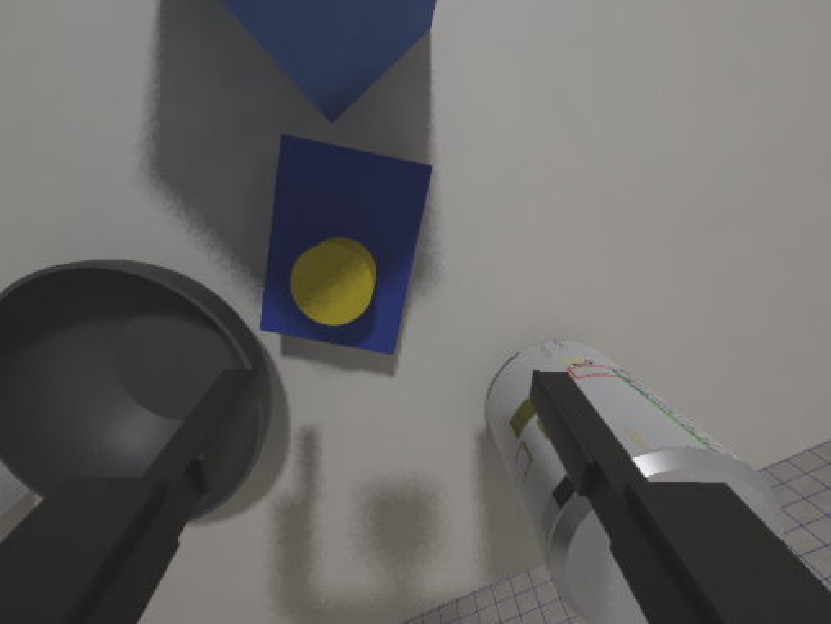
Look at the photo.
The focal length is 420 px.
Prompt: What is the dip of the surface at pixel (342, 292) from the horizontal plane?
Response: 0°

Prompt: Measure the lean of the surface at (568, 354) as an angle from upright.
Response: 0°

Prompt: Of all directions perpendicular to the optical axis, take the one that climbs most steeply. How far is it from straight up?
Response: 75°

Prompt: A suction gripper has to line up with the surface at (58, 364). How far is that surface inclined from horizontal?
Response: 49°

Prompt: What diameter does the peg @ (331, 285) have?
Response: 3 cm

